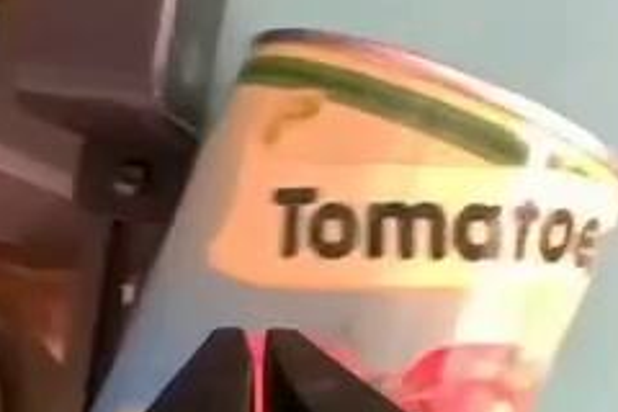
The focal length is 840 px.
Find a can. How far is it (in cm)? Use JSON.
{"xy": [405, 202], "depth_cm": 12.1}
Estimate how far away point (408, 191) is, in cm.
12.1
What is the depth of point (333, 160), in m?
0.124
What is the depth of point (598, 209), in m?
0.128
